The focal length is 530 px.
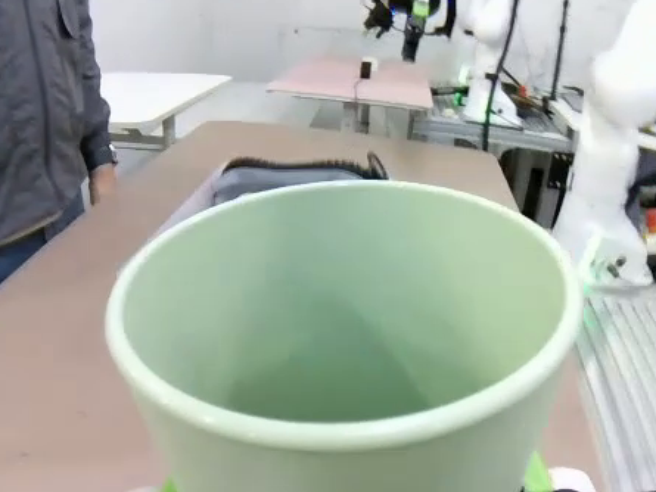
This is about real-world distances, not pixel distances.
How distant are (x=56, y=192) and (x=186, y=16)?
2742 millimetres

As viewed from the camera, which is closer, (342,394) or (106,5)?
(342,394)

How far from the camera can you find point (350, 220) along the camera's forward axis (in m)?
0.12

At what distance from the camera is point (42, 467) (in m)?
0.32

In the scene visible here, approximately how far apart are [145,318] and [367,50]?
3283 mm

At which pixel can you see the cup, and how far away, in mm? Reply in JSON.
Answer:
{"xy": [342, 380], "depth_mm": 139}

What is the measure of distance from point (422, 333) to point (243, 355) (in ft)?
0.14

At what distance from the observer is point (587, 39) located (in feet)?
9.48

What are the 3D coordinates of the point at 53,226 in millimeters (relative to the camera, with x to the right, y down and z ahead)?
(-361, -29, 643)

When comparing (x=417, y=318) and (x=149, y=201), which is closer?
(x=417, y=318)

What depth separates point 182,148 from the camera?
35.32 inches

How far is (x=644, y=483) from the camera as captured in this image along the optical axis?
1.595 ft

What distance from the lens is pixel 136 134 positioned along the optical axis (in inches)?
50.85

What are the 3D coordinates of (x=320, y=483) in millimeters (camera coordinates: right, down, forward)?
(-1, 30, 63)

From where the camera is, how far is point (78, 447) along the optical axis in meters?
0.34

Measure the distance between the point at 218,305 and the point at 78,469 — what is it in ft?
0.95

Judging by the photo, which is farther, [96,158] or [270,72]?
[270,72]

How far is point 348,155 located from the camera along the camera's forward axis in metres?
0.92
